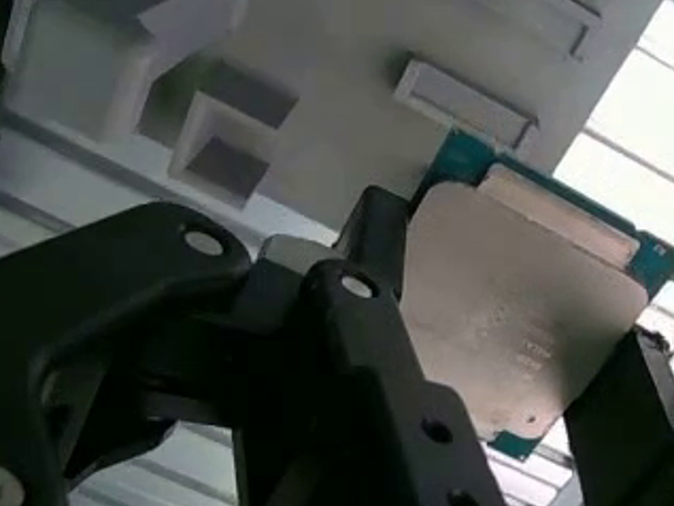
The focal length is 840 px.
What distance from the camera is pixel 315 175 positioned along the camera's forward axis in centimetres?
37.2

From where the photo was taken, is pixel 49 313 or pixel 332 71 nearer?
pixel 49 313

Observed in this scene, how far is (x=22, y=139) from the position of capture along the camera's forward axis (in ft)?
1.299

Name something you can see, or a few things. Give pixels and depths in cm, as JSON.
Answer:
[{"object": "cpu", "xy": [528, 285], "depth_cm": 13.8}]

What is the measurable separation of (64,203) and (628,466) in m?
0.333

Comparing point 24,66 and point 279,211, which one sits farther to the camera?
point 279,211

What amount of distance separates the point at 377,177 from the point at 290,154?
38mm

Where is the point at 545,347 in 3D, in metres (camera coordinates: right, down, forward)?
(0.036, 0.016, 0.142)

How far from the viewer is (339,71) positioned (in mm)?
351

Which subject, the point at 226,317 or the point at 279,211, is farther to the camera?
the point at 279,211

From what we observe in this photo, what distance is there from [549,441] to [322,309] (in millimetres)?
349

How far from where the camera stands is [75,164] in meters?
0.397

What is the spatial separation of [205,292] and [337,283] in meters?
0.016

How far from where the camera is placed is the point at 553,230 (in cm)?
13.4

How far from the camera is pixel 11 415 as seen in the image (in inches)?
2.79

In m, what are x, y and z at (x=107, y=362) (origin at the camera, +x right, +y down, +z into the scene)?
(-0.024, 0.012, 0.093)

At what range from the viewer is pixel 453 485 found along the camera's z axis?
76 millimetres

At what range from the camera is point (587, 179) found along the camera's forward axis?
358 mm
